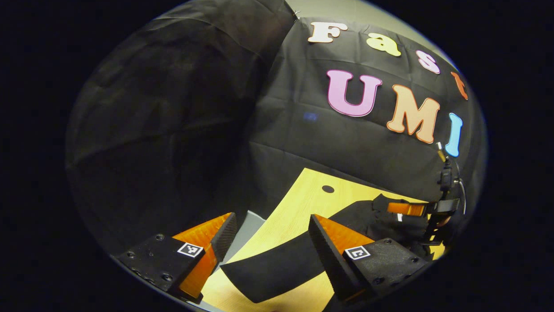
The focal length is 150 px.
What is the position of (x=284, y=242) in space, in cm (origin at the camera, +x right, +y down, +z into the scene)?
(1.7, 21.2, 25.1)

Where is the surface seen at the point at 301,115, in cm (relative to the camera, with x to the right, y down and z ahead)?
(14.5, -27.4, 80.5)

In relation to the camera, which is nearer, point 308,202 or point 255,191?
point 308,202

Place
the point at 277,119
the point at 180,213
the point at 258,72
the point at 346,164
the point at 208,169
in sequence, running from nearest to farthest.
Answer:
the point at 180,213, the point at 208,169, the point at 258,72, the point at 346,164, the point at 277,119

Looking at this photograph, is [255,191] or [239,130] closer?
[239,130]

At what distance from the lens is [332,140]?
2.457ft

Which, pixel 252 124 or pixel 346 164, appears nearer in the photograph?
pixel 346 164

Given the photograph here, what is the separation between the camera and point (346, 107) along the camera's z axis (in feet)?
2.18

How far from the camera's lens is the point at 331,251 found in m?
0.07

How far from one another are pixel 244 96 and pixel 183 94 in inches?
14.81

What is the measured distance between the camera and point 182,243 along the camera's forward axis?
5.9 centimetres

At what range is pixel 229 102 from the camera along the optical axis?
0.52 metres

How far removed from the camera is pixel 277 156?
2.914ft

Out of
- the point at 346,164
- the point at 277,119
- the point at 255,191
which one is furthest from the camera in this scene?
the point at 255,191

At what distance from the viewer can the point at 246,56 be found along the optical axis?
460 mm

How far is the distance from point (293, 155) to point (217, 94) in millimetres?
587

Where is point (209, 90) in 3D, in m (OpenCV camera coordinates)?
(-0.219, -0.247, 0.379)

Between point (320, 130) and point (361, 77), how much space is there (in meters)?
0.45

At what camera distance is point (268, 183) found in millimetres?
942

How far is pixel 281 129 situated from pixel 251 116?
0.22m

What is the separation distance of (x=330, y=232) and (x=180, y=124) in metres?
0.43

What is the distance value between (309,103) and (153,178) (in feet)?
2.74

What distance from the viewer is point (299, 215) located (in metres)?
0.34
